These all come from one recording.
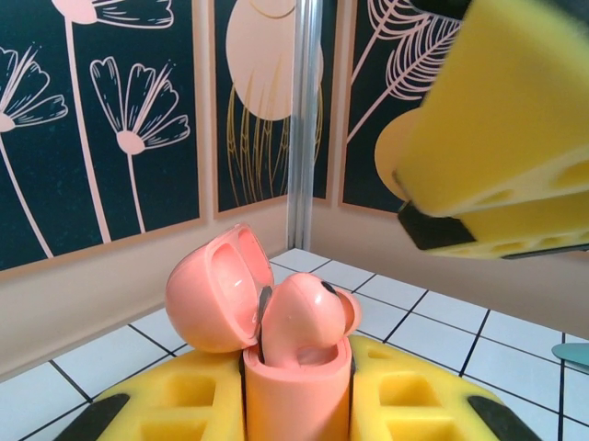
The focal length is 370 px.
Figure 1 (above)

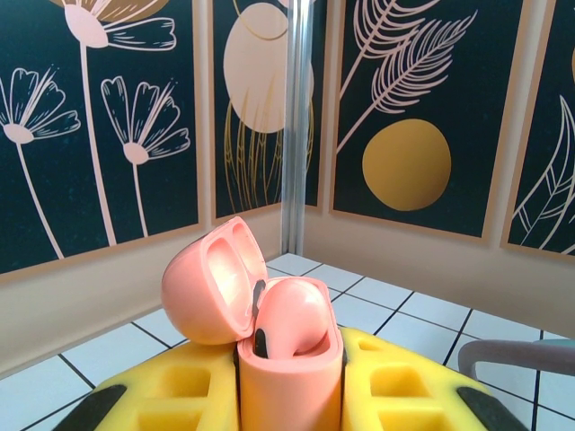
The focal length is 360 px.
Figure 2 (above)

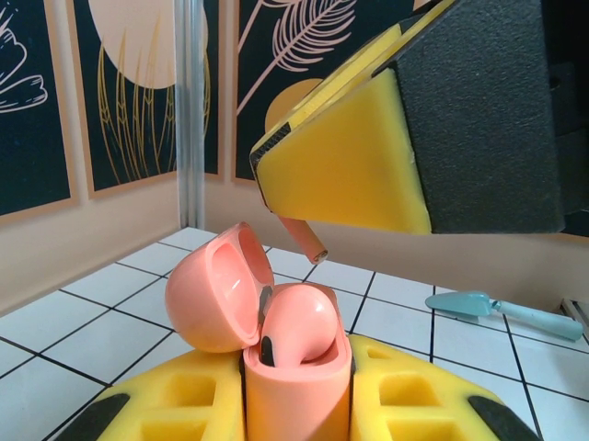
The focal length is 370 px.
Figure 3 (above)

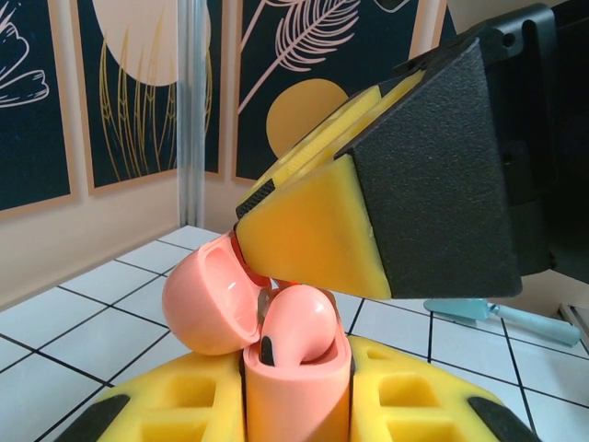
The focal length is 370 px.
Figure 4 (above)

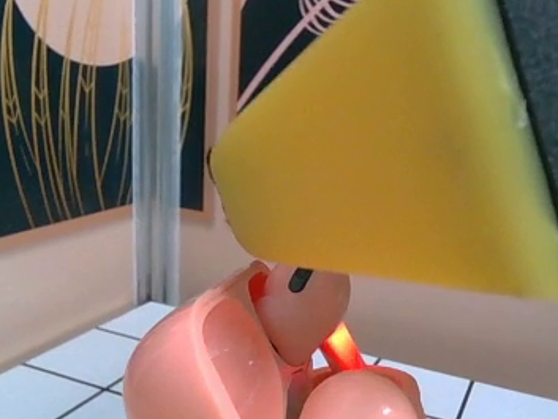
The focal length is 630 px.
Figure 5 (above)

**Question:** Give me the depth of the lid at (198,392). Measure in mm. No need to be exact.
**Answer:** 69 mm.

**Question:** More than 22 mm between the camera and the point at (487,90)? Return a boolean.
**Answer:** True

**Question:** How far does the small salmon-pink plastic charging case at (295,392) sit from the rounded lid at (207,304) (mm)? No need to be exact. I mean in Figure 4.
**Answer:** 23 mm.

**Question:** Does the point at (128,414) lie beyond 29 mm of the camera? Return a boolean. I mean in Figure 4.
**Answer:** True

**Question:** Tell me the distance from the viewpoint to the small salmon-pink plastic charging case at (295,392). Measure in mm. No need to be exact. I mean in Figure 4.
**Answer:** 68 mm.

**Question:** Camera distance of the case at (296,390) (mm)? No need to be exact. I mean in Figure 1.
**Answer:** 61 mm.

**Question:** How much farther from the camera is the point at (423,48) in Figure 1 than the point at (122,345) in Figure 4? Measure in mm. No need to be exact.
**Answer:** 216 mm.

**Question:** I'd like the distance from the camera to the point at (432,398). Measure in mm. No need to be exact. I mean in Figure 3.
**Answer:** 63 mm.

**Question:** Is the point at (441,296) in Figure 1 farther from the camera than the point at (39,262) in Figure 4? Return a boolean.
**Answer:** True

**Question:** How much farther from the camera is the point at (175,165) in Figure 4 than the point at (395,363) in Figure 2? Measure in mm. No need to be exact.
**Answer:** 688 mm.

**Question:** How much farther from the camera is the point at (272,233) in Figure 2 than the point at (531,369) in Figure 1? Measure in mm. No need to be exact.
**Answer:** 396 mm.

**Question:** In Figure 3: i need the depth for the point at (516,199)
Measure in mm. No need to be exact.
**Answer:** 78 mm.

